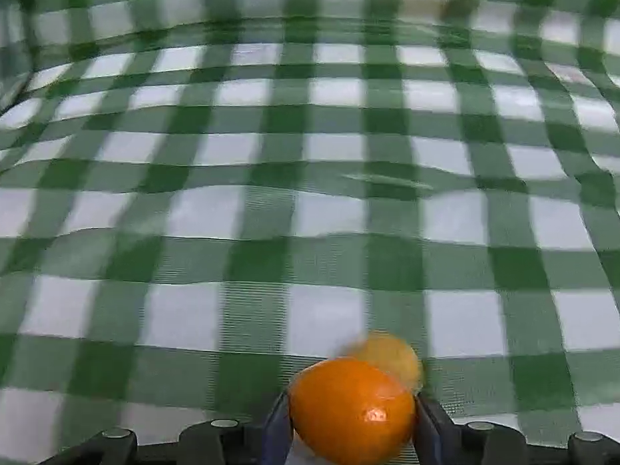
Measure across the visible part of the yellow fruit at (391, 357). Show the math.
Physical size ≈ 2.7 cm
Edge pixels: (363, 341), (421, 374)
Apparent size = √((421 − 363)² + (374 − 341)²) = 67 px
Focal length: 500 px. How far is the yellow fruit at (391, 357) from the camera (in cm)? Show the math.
Depth = focal length × physical size / apparent size = 500 × 2.7 / 67 = 20.1 cm
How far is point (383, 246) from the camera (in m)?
0.235
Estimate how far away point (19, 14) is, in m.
0.275
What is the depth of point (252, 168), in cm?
26.4
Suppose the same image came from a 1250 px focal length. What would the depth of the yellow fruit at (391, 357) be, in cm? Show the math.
Depth = focal length × physical size / apparent size = 1250 × 2.7 / 67 = 50.4 cm
